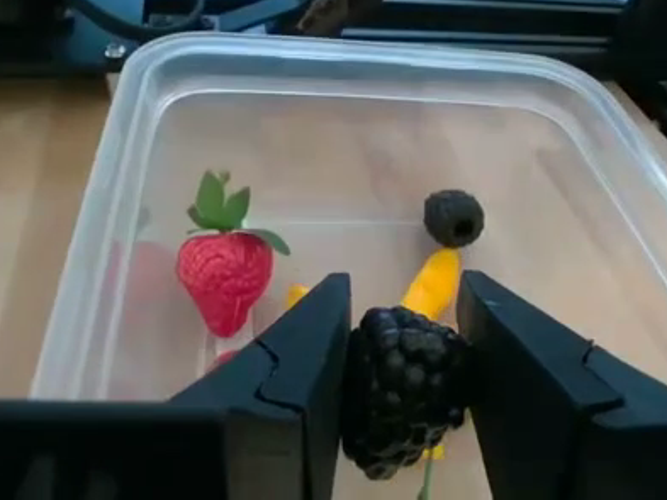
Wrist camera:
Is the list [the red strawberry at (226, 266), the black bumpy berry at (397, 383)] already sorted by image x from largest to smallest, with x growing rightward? No
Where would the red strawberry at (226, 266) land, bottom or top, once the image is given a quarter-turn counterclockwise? Bottom
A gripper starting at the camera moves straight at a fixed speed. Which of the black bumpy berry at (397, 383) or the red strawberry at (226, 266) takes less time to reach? The black bumpy berry
